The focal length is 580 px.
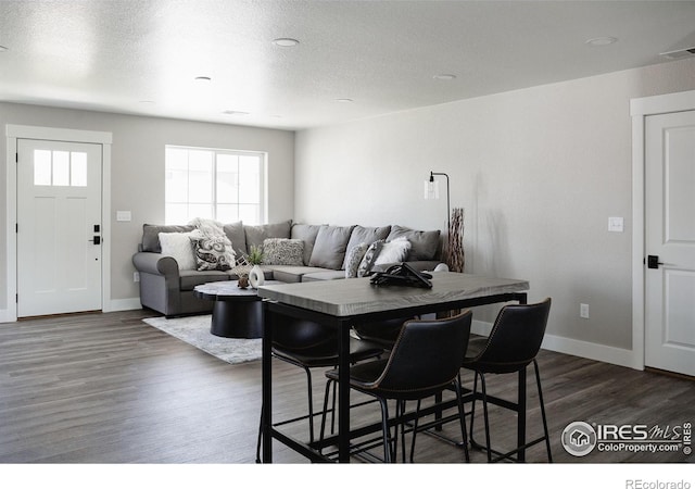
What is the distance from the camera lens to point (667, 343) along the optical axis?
452cm

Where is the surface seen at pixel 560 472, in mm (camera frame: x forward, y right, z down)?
(2719, 994, 1060)

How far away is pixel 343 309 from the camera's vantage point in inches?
88.0

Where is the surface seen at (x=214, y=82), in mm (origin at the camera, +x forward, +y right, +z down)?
(5262, -1199, -1464)

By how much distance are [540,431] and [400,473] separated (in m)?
1.14

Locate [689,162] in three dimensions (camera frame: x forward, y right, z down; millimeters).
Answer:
(4363, 2553, -613)

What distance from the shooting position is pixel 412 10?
3391mm

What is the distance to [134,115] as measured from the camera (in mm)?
7195

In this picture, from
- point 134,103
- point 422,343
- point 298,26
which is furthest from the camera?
point 134,103

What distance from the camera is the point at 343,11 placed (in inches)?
134

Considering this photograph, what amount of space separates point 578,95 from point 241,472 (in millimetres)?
4098

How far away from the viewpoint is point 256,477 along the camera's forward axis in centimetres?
255

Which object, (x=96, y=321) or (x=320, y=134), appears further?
(x=320, y=134)

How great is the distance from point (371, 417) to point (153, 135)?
5272mm

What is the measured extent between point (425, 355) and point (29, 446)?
2188 millimetres

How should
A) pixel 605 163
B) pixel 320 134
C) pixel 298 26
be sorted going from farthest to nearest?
1. pixel 320 134
2. pixel 605 163
3. pixel 298 26

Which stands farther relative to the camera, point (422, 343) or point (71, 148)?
point (71, 148)

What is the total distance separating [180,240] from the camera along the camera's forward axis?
6965mm

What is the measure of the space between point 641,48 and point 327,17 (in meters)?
2.24

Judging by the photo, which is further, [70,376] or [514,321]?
[70,376]

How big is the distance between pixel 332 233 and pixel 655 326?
12.7ft

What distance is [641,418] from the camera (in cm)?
350

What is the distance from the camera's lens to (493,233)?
18.7 ft
